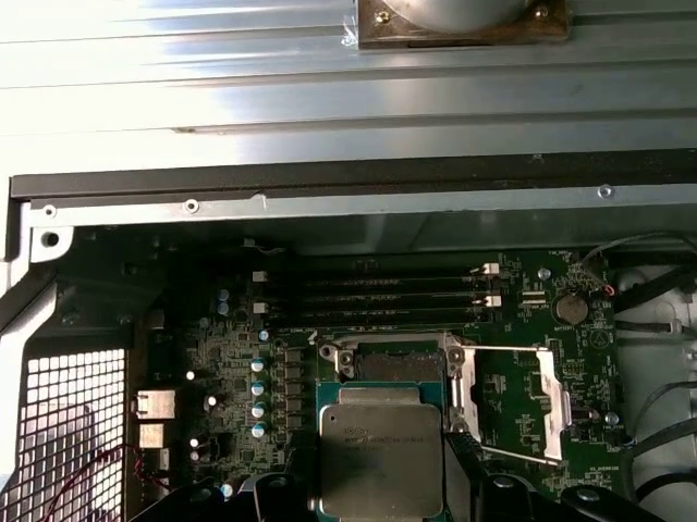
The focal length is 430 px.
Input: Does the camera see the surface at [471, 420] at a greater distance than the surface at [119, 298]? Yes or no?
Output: Yes.
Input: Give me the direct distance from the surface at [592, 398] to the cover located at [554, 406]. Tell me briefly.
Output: Estimated: 74 millimetres.
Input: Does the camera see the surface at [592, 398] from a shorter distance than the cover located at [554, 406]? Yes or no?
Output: No.
